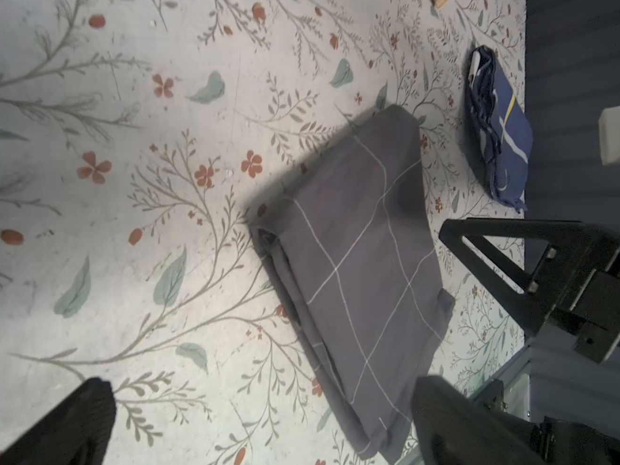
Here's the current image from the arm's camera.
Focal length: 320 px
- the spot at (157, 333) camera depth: 6.2 in.
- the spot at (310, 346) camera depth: 9.4 in.
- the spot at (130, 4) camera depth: 5.3 in.
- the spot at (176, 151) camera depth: 6.2 in.
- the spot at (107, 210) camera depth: 5.3 in.
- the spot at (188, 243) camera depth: 6.5 in.
